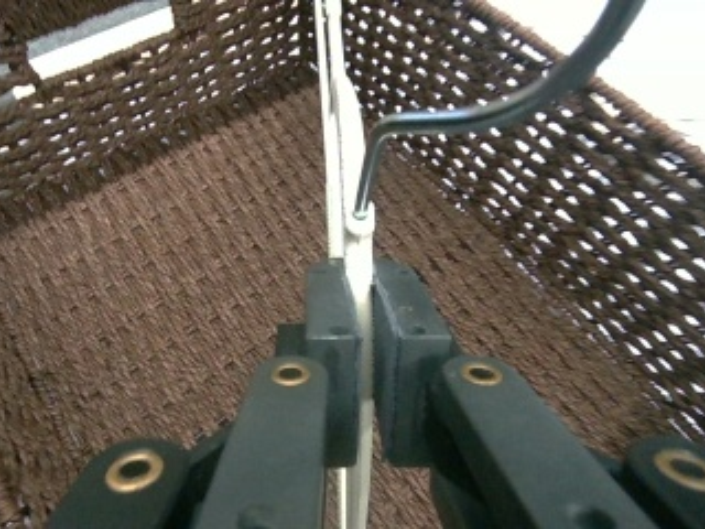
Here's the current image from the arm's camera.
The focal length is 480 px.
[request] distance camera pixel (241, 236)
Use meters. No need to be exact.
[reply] 0.28
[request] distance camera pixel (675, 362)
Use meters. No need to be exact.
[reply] 0.23
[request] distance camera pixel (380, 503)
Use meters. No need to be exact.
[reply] 0.22
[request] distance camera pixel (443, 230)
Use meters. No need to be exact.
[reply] 0.29
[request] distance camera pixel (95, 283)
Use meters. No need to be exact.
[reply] 0.26
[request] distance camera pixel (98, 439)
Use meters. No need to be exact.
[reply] 0.22
